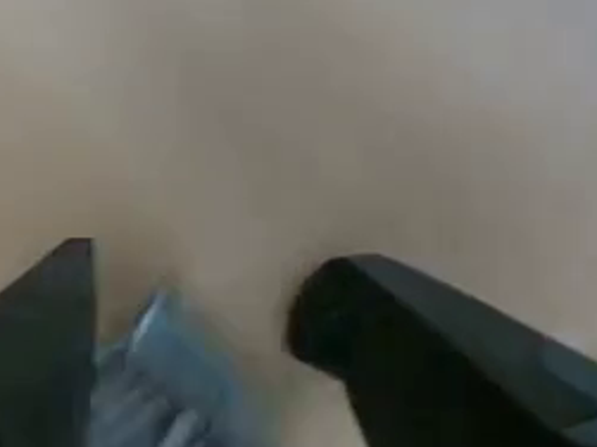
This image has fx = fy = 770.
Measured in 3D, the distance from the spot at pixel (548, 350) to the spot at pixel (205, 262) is 41 mm.
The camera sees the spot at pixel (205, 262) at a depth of 100 mm.
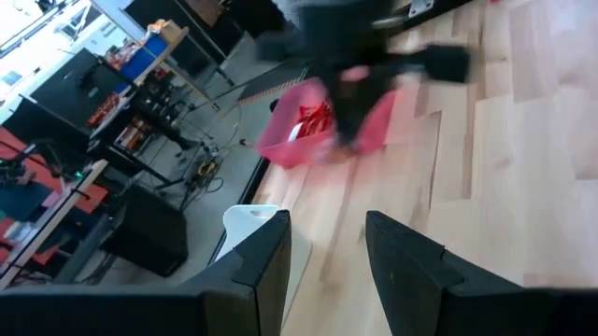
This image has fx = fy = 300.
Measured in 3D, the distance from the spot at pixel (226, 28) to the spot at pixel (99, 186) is 3142 mm.
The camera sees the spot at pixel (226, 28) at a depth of 4762 mm.
